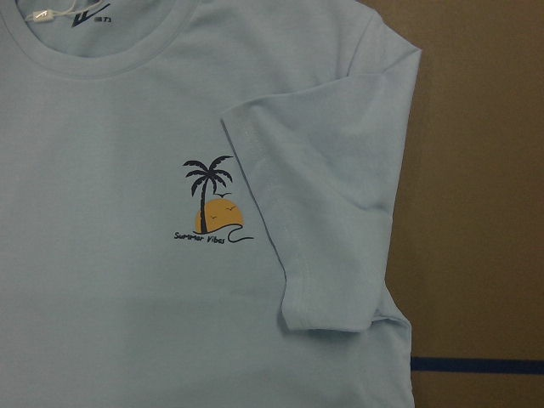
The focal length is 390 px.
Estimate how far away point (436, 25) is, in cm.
31.1
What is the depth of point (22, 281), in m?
0.309
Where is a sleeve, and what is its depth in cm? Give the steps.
Location: (318, 150)
Opposite edges: (236, 155), (398, 181)
Size in pixels = √((398 − 236)² + (181 − 155)²) = 164 px
Real size ≈ 12.6 cm
Distance = focal length × real size / size in pixels = 390 × 12.6 / 164 = 30.0 cm
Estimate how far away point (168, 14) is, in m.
0.328
